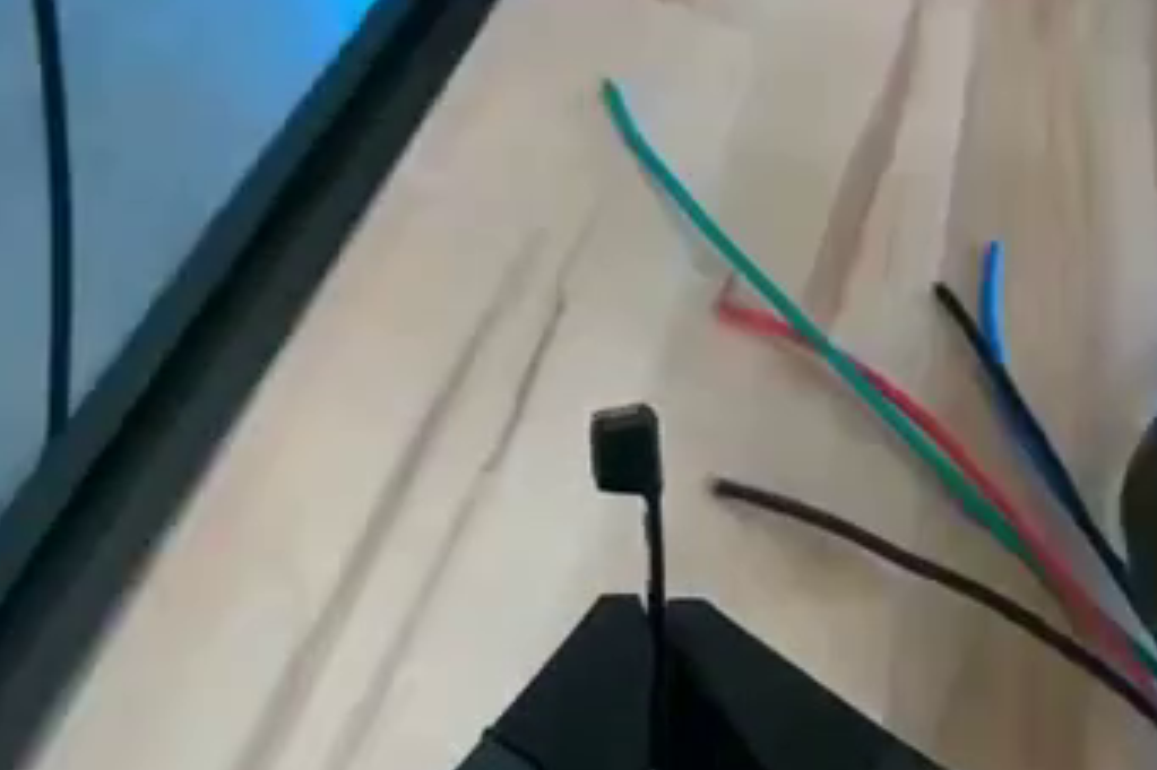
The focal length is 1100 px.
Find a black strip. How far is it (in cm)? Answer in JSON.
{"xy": [1, 656], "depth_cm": 12.9}
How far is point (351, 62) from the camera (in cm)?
19.9
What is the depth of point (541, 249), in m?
0.18
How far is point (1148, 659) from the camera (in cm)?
16.2
